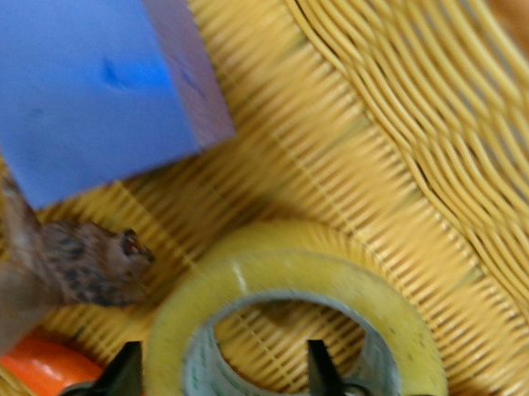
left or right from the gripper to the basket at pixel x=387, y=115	Right
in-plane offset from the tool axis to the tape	Right by 0.024 m and up by 0.051 m
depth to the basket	0.142 m
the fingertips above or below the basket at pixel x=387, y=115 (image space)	Below
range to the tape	0.123 m
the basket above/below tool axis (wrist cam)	Up by 0.104 m
